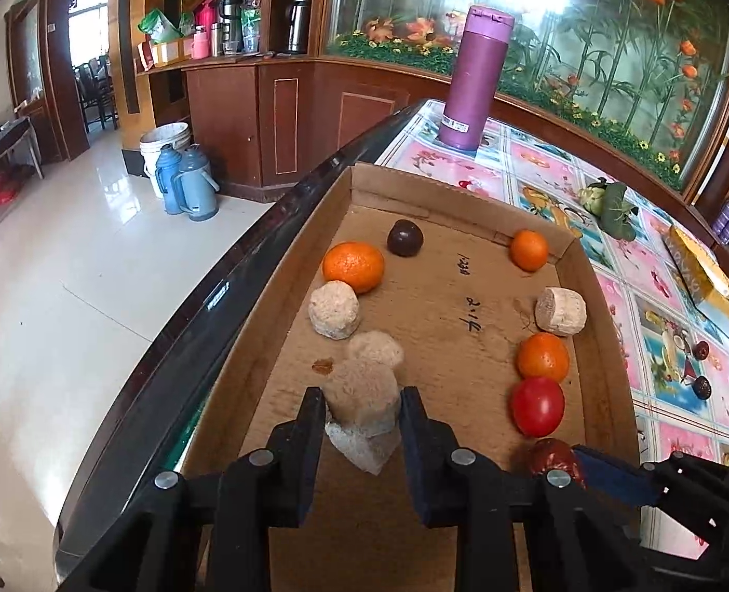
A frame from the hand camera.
Identify the one closer to the camera: point (157, 442) or point (480, 262).
point (157, 442)
Is the separation between point (268, 172) and the camera under 3000 millimeters?
yes
depth check: point (275, 285) vs point (462, 161), which is farther
point (462, 161)
Of point (552, 544) and point (341, 402), which one is farther from the camera?
point (341, 402)
